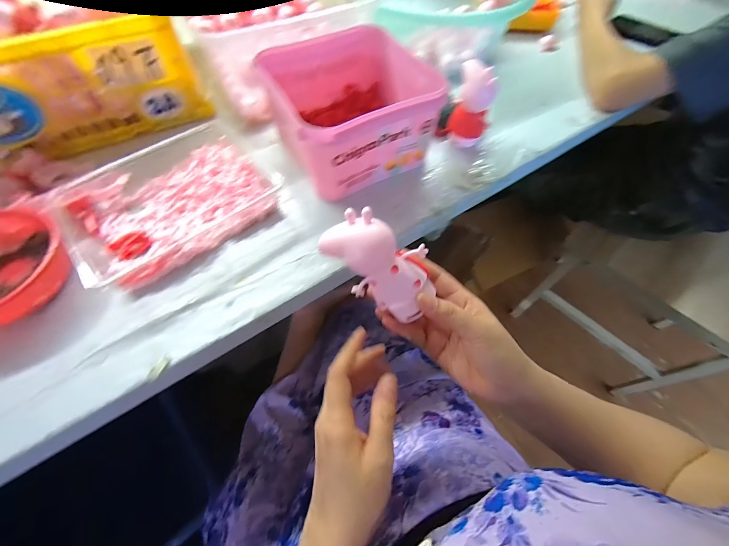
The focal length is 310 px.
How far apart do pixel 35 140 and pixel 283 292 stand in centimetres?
43.8

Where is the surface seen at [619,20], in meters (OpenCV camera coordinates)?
(0.547, -0.542, 0.675)

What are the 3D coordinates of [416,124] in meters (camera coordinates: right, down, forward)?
(0.064, -0.183, 0.388)

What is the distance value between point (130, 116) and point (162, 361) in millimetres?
395

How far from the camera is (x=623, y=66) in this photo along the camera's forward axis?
1.619 feet

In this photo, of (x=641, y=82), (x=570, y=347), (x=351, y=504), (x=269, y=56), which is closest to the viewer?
(x=351, y=504)

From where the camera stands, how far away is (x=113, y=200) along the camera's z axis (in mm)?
413

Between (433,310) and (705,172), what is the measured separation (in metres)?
0.742

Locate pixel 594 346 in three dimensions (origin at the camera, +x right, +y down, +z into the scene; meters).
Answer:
(0.753, 0.241, 1.031)

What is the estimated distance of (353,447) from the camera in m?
0.238

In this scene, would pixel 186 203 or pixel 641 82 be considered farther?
pixel 641 82

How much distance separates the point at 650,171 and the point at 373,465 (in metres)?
0.835

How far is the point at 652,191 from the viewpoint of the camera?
684mm

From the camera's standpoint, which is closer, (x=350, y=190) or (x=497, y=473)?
(x=497, y=473)

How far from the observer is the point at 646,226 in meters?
0.728

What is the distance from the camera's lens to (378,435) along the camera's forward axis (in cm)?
24.1

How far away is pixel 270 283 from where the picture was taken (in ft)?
1.165

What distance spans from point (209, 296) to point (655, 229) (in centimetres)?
93.4

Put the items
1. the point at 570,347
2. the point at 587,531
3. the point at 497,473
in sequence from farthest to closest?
1. the point at 570,347
2. the point at 497,473
3. the point at 587,531

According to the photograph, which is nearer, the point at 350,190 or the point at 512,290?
the point at 350,190

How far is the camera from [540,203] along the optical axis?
84.7 centimetres

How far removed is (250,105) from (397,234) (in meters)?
0.312

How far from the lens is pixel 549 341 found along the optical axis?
42.85 inches
